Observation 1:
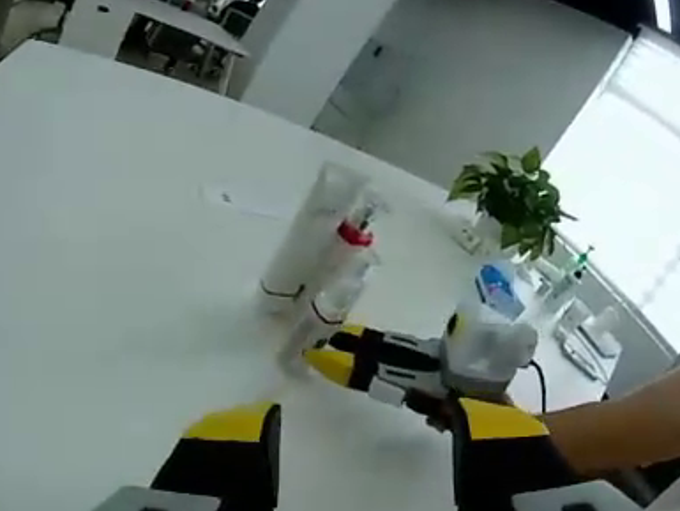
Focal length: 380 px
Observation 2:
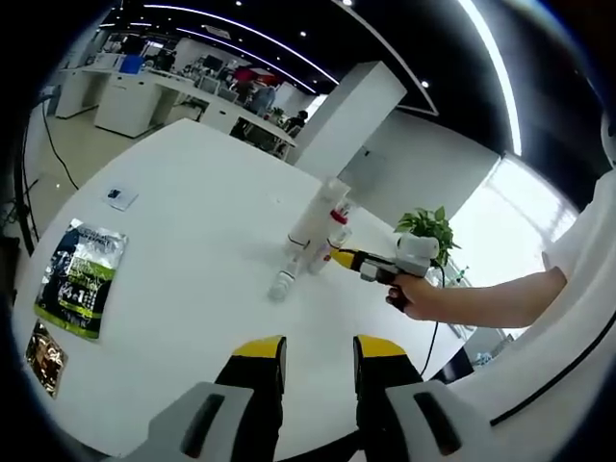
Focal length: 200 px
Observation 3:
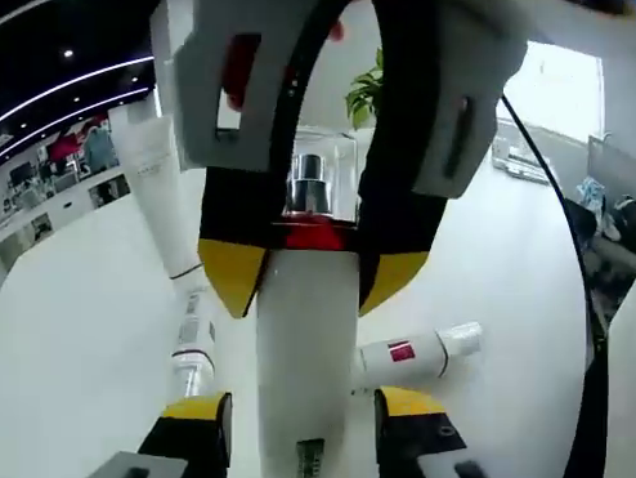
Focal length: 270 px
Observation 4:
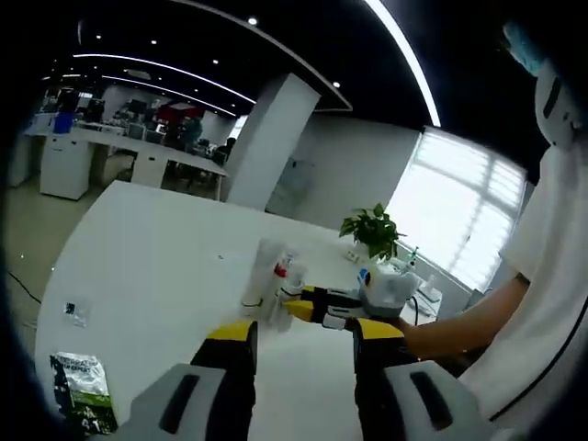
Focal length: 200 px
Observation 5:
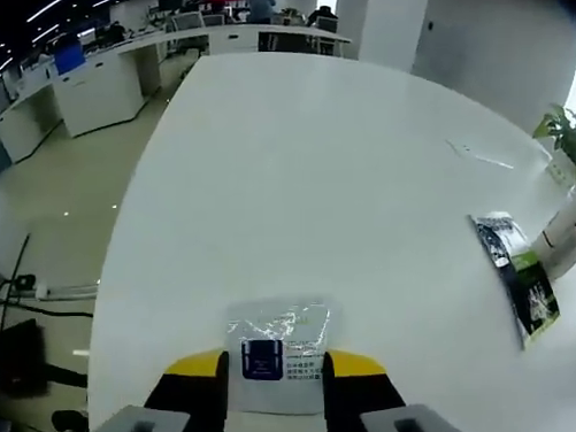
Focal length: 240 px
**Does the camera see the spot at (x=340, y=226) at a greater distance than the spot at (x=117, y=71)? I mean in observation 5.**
no

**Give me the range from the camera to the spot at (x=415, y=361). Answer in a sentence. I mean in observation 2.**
Seen from the camera, the spot at (x=415, y=361) lies at a depth of 397 millimetres.

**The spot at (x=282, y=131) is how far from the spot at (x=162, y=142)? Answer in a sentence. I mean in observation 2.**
The spot at (x=282, y=131) lies at a distance from the spot at (x=162, y=142) of about 2733 millimetres.

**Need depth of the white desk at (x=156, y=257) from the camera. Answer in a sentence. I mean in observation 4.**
The white desk at (x=156, y=257) sits 384 millimetres from the camera.

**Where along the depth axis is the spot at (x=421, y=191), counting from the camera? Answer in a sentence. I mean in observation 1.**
The camera's distance to the spot at (x=421, y=191) comes out to 1414 millimetres.

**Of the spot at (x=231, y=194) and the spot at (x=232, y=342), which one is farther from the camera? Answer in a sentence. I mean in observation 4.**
Between the spot at (x=231, y=194) and the spot at (x=232, y=342), the one that lies farther from the camera is the spot at (x=231, y=194).

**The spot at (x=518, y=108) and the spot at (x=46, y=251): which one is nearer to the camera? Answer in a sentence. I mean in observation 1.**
Depth-wise, of the spot at (x=518, y=108) and the spot at (x=46, y=251), the nearer is the spot at (x=46, y=251).

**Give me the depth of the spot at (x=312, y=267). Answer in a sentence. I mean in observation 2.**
Looking through the camera, the spot at (x=312, y=267) is about 431 millimetres away.

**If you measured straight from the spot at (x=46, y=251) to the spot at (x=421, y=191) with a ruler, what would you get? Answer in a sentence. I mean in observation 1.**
As the crow flies, the spot at (x=46, y=251) to the spot at (x=421, y=191) is 1307 millimetres.

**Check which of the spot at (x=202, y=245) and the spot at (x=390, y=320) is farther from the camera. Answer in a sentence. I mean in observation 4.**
Depth comparison of the spot at (x=202, y=245) and the spot at (x=390, y=320): the farther is the spot at (x=202, y=245).

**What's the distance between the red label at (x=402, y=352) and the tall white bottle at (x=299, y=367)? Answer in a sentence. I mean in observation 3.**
The straight-line distance between the red label at (x=402, y=352) and the tall white bottle at (x=299, y=367) is 93 millimetres.

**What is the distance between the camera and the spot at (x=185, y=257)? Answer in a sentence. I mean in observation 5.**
The spot at (x=185, y=257) has a depth from the camera of 155 millimetres.

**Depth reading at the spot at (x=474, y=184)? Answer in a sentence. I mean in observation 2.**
The spot at (x=474, y=184) sits 1984 millimetres from the camera.

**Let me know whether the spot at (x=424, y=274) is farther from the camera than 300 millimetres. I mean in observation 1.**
yes

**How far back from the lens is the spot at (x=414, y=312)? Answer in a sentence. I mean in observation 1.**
The picture puts the spot at (x=414, y=312) at a depth of 598 millimetres.

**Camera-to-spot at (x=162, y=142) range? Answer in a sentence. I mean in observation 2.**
The camera's distance to the spot at (x=162, y=142) comes out to 418 millimetres.

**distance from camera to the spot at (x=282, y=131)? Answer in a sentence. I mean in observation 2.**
The spot at (x=282, y=131) has a depth from the camera of 2746 millimetres.

